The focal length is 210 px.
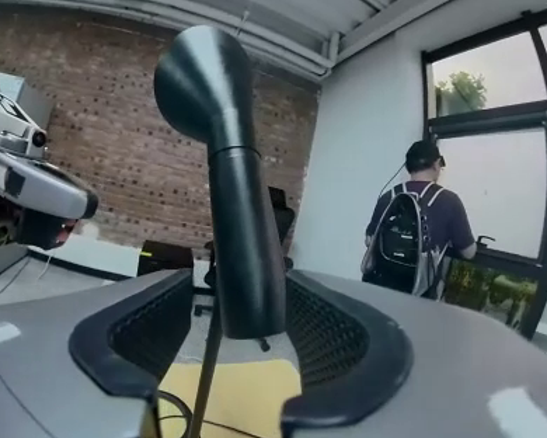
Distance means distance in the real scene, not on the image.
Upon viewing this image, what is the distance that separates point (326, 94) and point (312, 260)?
70.23 inches

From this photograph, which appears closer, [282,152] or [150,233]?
[150,233]

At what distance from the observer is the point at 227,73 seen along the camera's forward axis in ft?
0.56

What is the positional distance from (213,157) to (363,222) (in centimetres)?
163.0

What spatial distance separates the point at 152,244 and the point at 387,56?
103.03 inches

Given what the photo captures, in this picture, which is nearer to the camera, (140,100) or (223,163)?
(223,163)

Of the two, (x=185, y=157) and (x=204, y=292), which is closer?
(x=185, y=157)

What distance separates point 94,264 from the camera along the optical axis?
1.63 meters

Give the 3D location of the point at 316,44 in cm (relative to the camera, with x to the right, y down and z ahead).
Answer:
(54.7, -185.6, 182.3)

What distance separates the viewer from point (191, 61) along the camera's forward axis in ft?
0.53

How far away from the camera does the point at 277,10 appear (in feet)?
4.72

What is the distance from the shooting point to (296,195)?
7.678 feet

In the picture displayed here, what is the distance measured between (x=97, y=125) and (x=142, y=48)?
870 millimetres

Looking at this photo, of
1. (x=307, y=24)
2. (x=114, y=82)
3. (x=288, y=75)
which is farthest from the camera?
(x=288, y=75)

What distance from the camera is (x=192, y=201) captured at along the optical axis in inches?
74.48

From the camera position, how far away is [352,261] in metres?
1.65

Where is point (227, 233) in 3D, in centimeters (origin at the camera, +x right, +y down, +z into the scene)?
(-2.8, 1.0, 13.3)

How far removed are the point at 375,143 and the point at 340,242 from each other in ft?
2.74

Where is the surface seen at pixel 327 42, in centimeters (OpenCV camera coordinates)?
(66.0, -182.3, 177.0)

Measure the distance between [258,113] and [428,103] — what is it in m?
1.54

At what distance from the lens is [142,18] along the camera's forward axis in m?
1.18

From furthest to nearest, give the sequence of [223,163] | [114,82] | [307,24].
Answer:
1. [307,24]
2. [114,82]
3. [223,163]

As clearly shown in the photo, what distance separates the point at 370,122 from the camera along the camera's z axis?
1591 millimetres
